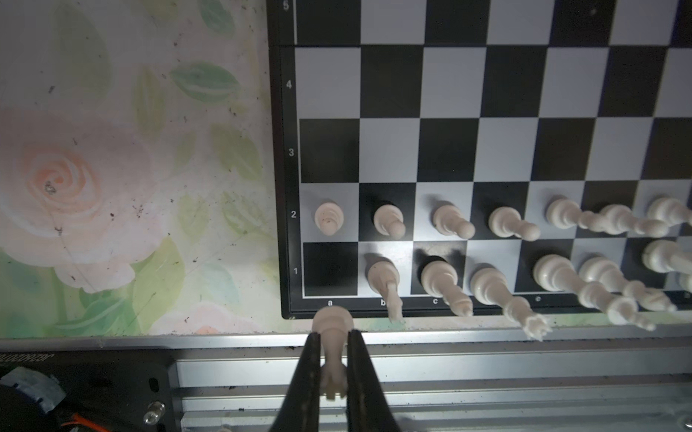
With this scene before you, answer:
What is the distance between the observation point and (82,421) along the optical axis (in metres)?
0.143

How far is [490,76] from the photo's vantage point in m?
0.129

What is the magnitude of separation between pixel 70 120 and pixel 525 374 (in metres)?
0.340

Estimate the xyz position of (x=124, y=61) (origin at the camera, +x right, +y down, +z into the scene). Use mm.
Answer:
(-123, -80, 129)

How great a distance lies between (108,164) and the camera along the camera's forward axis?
14.1 cm

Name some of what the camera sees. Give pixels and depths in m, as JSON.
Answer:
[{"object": "single white chessman", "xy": [333, 320], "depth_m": 0.100}]

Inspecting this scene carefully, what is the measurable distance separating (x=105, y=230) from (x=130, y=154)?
0.162 feet

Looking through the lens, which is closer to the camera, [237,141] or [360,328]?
[237,141]

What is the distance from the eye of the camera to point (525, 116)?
0.444ft

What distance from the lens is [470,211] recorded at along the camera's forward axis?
0.145m

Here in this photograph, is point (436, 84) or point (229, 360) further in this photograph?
point (229, 360)

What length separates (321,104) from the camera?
0.127m

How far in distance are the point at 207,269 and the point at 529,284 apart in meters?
0.201

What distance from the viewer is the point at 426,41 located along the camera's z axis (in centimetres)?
12.4

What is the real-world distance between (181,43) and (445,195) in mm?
165

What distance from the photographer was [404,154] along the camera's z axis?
0.443ft

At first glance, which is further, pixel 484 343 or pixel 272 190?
pixel 484 343

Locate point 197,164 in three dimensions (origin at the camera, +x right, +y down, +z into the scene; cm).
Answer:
(-8.9, -2.9, 14.4)
